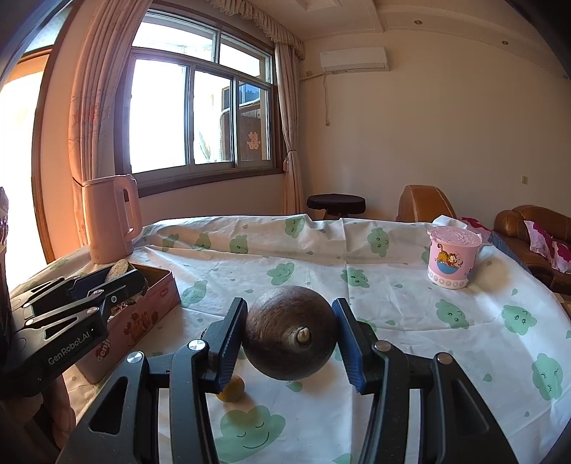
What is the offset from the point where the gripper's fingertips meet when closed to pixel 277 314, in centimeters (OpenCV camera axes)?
(-0.6, -0.7, -3.8)

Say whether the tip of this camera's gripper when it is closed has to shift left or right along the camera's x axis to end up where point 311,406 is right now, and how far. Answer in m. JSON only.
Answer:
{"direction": "right", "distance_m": 0.019}

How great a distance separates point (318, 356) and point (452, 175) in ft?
8.440

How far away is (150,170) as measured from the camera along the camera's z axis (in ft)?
3.797

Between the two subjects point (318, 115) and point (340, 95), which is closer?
point (340, 95)

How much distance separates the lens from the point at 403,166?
6.689 ft

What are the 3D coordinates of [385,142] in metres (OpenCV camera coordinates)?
(1.073, -1.133, 2.048)

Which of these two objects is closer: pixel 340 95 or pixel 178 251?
pixel 178 251

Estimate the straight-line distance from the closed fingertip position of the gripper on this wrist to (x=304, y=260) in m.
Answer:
0.286

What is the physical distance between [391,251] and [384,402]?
38.6 cm

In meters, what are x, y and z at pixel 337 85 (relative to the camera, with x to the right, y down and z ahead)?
(0.588, -1.893, 2.036)

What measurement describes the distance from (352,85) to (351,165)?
1004 mm

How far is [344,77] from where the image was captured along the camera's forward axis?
1956mm

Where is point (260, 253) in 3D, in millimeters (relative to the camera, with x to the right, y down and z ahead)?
(-56, 15, 443)

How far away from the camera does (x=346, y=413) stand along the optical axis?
13.3cm

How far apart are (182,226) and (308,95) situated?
2.556m

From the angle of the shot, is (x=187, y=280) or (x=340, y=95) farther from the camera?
(x=340, y=95)

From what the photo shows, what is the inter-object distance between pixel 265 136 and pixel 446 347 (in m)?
2.455

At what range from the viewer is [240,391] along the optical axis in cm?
15.0

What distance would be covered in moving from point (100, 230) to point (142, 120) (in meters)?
1.124

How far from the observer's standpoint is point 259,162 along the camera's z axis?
7.030 feet

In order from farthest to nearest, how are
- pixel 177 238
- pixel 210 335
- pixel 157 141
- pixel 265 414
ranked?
pixel 157 141 → pixel 177 238 → pixel 265 414 → pixel 210 335

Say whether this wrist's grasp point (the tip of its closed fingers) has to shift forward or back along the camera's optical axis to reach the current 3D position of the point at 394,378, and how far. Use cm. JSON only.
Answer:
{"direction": "back", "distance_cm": 7.4}

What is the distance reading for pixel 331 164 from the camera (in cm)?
243.2

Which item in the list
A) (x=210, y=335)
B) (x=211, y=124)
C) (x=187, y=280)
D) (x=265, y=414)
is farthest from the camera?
(x=211, y=124)

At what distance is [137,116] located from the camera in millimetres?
981

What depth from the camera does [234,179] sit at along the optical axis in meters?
1.787
